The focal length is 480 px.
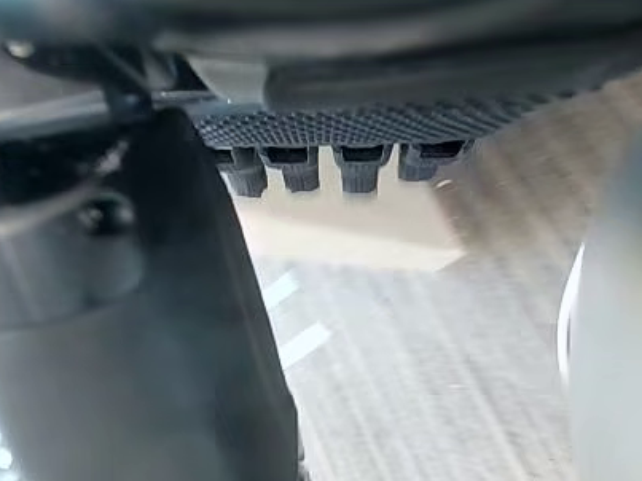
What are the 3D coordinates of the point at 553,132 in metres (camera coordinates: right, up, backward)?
(0.289, 0.133, -0.612)

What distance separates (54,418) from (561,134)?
2.165 feet

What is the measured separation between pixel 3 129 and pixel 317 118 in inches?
1.69

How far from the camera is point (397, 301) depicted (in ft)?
2.418

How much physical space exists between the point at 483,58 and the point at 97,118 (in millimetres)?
43

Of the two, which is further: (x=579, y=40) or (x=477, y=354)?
(x=477, y=354)

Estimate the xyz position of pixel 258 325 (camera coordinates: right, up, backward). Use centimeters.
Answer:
(-0.8, -1.2, -6.4)

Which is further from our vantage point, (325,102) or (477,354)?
(477,354)

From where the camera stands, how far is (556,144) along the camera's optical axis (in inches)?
23.96

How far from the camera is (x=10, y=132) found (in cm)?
5.2

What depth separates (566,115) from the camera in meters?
0.606

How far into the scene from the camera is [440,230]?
2.125 feet

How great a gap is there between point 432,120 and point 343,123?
0.015 meters

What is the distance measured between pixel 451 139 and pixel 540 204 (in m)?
0.575

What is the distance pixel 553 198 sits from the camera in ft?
1.980

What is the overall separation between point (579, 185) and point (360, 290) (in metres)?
0.349

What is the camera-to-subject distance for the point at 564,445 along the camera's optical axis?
566 mm

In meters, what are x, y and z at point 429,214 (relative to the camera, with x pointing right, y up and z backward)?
(0.144, 0.034, -0.649)

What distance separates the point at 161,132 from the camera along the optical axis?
55 millimetres

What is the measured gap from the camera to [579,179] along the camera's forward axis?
0.587 m
